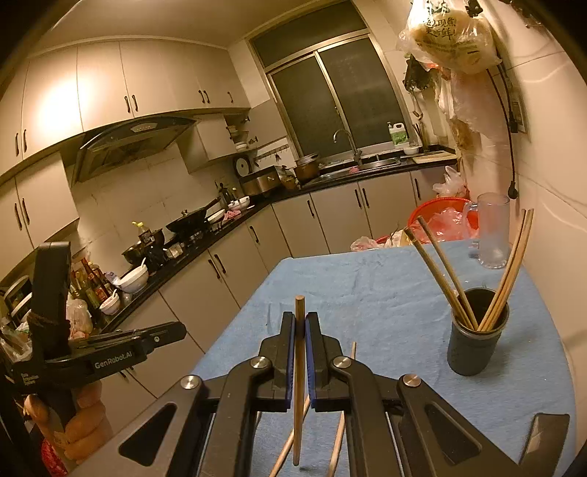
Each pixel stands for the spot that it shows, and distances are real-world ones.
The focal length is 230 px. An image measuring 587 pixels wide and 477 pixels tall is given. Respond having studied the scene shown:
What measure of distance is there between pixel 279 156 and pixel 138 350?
2.235m

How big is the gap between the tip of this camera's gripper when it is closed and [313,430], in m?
0.226

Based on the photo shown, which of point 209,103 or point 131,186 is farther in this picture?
point 209,103

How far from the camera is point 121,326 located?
0.724 meters

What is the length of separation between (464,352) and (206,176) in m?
2.114

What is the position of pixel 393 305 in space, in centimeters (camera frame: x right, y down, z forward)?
(18.7, 9.1, 40.3)

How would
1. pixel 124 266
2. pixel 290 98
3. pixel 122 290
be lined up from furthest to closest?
1. pixel 290 98
2. pixel 124 266
3. pixel 122 290

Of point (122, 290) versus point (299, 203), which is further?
point (299, 203)

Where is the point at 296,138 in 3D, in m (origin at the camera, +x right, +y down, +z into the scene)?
(-0.005, -1.196, 2.002)

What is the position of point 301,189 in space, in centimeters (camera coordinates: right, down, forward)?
(3.5, -52.4, 163.6)

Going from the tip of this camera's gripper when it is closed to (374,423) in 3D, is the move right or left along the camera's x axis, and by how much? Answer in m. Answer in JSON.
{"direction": "right", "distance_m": 0.021}

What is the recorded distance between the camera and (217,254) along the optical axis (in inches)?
49.90

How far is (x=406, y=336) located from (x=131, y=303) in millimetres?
1024

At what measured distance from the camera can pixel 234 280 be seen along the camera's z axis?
136.9 centimetres

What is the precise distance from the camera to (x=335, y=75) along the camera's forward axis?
4.977 feet

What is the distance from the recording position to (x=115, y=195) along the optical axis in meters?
1.111

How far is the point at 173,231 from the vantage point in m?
1.380

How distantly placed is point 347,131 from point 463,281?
6.065 feet

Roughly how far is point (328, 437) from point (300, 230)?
1652 mm

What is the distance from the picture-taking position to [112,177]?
1079mm

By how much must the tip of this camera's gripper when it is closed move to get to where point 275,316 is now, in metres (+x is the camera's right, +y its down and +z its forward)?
(-0.050, 0.094, 0.375)

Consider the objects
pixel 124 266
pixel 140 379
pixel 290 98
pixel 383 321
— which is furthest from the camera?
pixel 290 98

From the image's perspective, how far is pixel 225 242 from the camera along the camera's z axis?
1.329m

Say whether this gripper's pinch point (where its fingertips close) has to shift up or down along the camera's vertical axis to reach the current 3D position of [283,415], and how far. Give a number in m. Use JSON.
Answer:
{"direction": "down", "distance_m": 0.195}

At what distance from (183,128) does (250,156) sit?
1032 millimetres

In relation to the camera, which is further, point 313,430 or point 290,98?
point 290,98

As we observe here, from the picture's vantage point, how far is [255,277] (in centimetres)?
155.3
